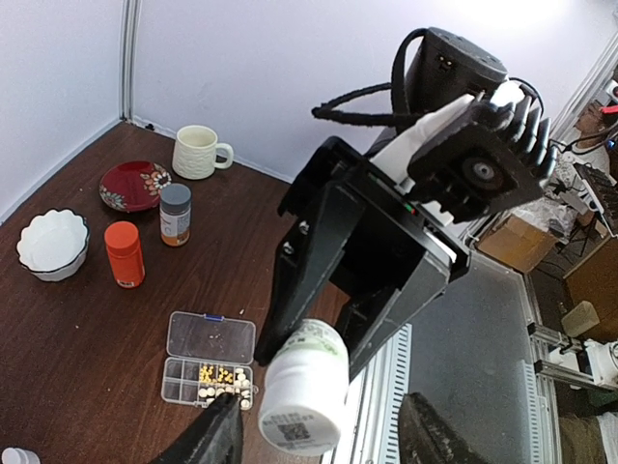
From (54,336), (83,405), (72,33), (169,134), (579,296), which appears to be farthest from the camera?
(579,296)

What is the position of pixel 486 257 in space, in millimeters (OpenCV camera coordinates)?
(481, 45, 848)

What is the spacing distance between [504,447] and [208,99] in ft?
3.340

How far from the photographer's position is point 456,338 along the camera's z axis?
62.3cm

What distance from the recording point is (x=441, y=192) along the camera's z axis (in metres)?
0.117

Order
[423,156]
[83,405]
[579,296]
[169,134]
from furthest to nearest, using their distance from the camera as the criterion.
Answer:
[579,296]
[169,134]
[83,405]
[423,156]

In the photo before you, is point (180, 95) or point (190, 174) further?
point (180, 95)

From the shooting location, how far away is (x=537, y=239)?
76.9 centimetres

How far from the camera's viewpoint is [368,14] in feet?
1.738

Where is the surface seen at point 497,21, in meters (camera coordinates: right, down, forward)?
(0.351, -0.430, 0.470)

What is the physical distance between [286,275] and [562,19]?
729 millimetres

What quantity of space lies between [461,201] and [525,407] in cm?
70.8

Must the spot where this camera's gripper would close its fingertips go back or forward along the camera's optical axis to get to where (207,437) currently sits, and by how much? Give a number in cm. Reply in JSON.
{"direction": "back", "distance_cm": 2.7}

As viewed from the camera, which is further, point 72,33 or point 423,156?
point 72,33

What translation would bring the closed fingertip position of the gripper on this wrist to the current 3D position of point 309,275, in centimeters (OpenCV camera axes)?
(-0.5, -4.0, 3.4)

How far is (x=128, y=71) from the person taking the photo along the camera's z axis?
26.76 inches

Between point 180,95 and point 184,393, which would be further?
point 180,95

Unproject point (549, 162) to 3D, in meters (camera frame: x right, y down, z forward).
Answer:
(0.071, -0.024, 0.080)

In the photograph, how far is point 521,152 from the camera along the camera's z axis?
0.260 feet

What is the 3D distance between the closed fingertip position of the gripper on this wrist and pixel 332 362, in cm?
1.7

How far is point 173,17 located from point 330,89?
1.380ft

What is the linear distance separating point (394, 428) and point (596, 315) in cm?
253.1

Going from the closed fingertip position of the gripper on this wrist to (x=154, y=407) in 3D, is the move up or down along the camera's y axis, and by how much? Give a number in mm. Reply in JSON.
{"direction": "down", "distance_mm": 175}

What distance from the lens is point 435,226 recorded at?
0.159m

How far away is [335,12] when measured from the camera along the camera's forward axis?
0.539 metres

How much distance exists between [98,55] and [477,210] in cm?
84.0

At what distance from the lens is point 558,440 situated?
51.2cm
